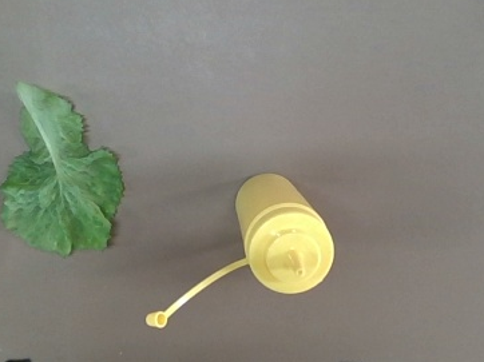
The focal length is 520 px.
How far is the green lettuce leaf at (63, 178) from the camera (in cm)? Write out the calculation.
Actual size ≈ 14.3 cm
Opposite edges: (52, 251), (74, 110)
Size in the image = √((74 - 52)² + (251 - 110)²) = 143 px
Distance from the camera = focal length · actual size / size in the image = 520 · 14.3 / 143 = 52.0 cm
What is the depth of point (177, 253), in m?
0.538
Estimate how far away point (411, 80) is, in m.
0.511
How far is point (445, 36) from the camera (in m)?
0.504
